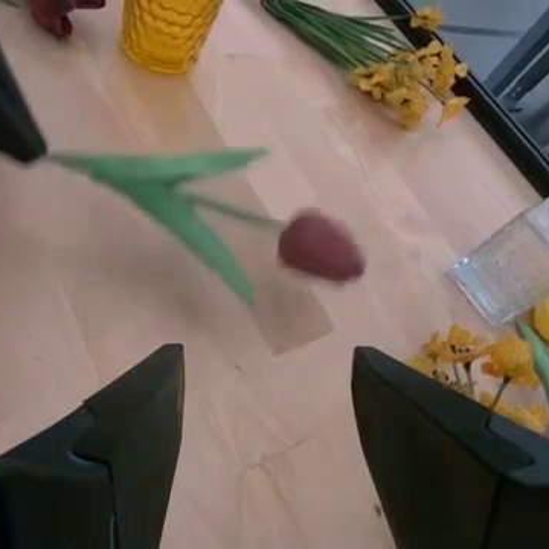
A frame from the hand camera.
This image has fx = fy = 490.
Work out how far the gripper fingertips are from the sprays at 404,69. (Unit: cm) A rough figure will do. 41 cm
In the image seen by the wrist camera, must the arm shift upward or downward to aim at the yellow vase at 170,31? up
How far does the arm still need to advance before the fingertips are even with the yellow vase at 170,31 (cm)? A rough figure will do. 28 cm
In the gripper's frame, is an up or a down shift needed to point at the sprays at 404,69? up
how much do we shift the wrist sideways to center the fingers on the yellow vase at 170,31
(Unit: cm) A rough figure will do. 5 cm to the left
